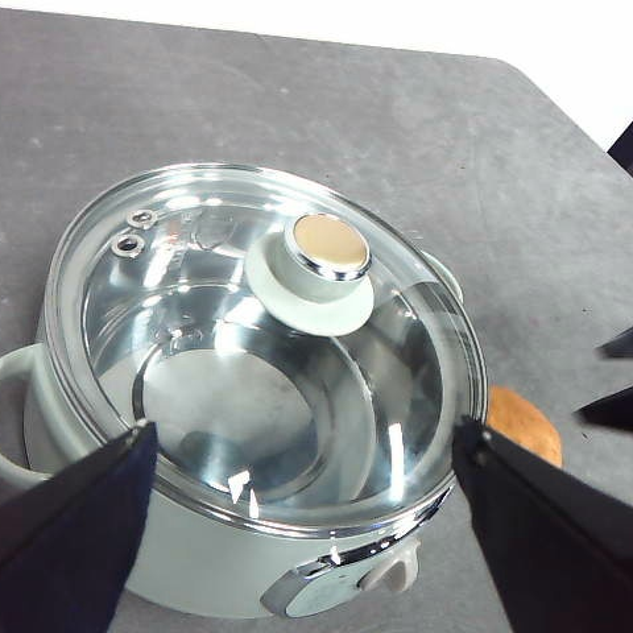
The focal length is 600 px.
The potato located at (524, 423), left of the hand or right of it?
Right for the potato located at (524, 423).
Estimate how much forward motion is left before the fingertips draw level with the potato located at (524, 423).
Looks like 10.9 in.
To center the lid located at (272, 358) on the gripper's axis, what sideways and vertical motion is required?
It's 1.0 in left and 4.5 in down.
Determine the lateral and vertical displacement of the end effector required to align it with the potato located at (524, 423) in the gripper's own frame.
It's 6.4 in right and 6.3 in down.
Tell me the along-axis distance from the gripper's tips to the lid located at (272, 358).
11.6 in along the approach axis.
